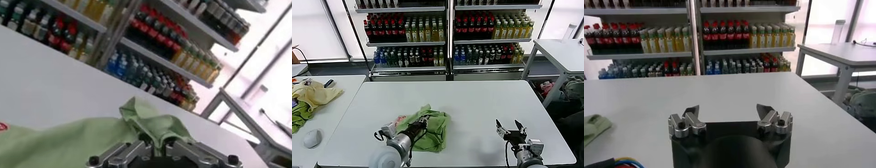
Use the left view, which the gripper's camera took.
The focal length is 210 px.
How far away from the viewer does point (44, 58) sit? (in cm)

It's roughly 46 cm from the lens.

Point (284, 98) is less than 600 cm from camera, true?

Yes.

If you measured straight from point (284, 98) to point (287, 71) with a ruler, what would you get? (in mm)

They're about 469 mm apart.

